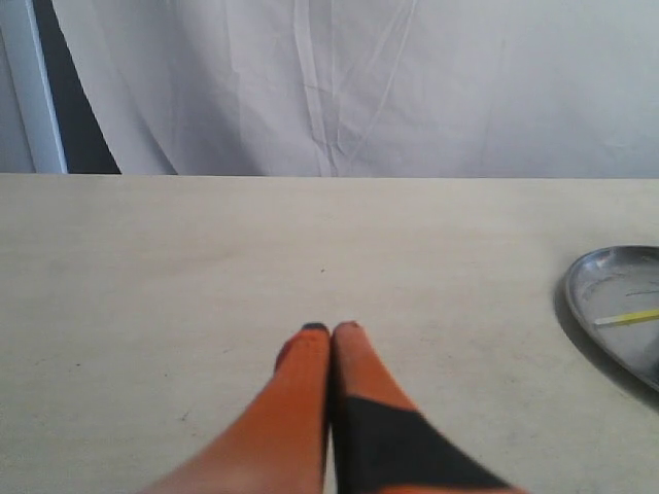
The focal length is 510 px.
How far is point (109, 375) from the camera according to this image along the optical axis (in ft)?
1.20

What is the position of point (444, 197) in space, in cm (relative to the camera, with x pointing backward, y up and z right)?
(-66.4, 3.6, 15.2)

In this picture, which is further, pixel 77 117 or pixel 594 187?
pixel 77 117

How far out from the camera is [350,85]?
29.58 inches

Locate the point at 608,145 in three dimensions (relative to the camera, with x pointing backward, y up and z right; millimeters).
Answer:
(-854, 131, 466)

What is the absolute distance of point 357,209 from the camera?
0.62 meters

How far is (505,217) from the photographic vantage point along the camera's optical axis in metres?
0.62

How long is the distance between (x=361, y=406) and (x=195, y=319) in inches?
14.25

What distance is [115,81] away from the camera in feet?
2.31

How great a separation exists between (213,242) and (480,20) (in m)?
0.49

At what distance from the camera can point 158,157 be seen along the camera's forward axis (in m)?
0.77

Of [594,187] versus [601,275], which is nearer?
[601,275]

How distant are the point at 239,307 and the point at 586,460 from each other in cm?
27.7

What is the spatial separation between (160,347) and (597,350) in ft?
1.14

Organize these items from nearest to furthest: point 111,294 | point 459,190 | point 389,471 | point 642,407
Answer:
point 389,471 → point 642,407 → point 111,294 → point 459,190

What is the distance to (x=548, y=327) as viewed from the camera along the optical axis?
43.8cm

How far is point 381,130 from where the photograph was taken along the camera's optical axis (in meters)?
0.80
